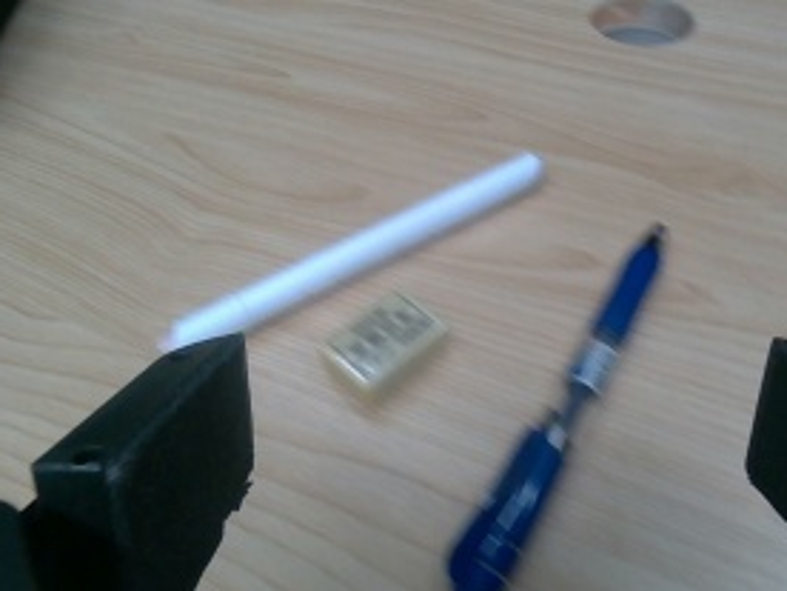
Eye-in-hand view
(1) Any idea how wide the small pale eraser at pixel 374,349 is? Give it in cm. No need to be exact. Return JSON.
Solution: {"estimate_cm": 2}
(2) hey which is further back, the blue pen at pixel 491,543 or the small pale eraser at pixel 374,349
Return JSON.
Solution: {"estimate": "small pale eraser"}
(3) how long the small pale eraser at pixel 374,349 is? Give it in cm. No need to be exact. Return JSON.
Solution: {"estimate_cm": 3}
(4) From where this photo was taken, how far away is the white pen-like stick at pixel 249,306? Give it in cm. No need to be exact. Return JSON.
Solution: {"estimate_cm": 20}
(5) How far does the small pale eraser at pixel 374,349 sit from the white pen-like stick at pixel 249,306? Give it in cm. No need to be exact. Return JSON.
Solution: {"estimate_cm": 5}
